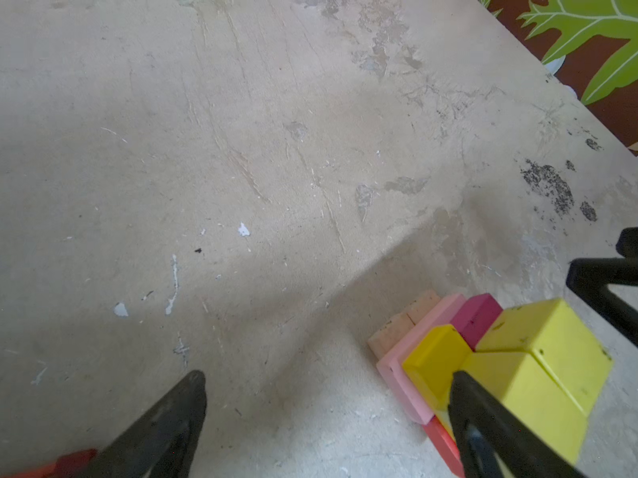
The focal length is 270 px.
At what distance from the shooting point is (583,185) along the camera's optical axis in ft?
0.84

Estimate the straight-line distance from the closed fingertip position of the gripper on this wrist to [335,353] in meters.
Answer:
0.06

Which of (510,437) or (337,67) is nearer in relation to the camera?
(510,437)

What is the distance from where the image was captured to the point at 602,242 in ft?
0.76

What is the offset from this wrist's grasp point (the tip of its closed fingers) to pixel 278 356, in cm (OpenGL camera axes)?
(-2.4, -1.0, -5.2)

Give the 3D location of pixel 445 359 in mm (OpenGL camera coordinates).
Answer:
(57, -51, -119)

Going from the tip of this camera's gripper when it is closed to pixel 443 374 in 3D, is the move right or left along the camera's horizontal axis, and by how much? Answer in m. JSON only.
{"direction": "right", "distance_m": 0.052}

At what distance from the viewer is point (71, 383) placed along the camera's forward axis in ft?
0.41

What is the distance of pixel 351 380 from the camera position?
150 millimetres

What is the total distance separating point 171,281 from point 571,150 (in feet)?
1.25

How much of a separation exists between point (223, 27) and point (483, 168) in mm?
251

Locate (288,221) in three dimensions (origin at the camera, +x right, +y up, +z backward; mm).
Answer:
(-19, 10, -176)

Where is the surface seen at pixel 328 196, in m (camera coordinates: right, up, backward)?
(0.007, 0.028, -0.189)

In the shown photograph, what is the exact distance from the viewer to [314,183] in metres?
0.19

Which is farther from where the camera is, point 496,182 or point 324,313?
point 496,182

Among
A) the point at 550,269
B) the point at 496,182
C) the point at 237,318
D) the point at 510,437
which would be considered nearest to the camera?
the point at 510,437

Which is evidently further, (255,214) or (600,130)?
(600,130)

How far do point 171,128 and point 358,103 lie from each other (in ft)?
0.48

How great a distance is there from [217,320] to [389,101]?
215mm

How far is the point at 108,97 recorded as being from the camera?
18.1 centimetres

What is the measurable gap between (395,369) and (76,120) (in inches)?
9.00

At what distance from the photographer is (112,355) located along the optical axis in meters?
0.13

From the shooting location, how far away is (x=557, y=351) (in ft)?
0.32

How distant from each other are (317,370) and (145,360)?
0.280 feet

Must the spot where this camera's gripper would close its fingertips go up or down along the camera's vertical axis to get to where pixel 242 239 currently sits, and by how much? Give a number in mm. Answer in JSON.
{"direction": "up", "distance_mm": 49}

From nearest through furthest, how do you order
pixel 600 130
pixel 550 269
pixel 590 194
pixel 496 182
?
pixel 550 269, pixel 496 182, pixel 590 194, pixel 600 130

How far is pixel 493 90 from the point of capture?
0.912ft
